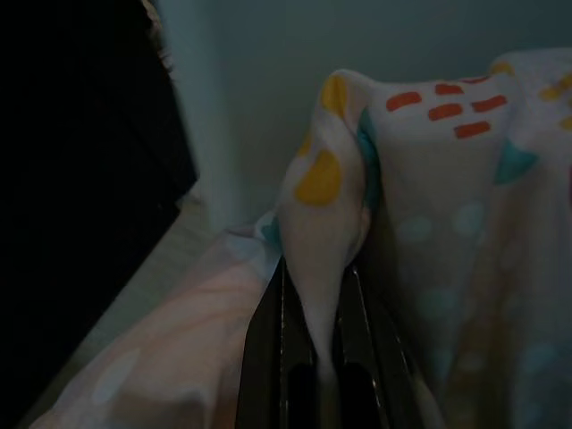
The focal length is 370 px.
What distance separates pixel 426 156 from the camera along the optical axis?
75mm

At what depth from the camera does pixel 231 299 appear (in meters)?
0.101

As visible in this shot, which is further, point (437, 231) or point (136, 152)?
point (136, 152)

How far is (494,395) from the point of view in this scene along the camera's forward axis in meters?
0.084

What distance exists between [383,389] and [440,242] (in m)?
0.032

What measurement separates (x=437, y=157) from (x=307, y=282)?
3.8 cm

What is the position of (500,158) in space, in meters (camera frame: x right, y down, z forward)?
(0.043, -0.011, 0.073)

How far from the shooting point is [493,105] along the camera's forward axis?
8.0 centimetres

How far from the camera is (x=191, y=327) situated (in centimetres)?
9.0

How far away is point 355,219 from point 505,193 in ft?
0.100

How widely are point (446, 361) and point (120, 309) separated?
0.904 meters

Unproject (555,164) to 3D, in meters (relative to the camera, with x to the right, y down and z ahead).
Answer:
(0.051, -0.010, 0.069)

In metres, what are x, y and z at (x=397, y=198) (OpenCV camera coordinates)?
(0.023, -0.003, 0.079)

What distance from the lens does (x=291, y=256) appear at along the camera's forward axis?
79 millimetres

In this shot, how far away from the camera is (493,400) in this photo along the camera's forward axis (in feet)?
0.275

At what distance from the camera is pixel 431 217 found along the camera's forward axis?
76 millimetres

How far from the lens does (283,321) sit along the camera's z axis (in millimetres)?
73

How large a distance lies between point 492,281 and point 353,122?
0.048 m

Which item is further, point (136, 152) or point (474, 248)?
point (136, 152)

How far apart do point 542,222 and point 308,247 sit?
0.046m
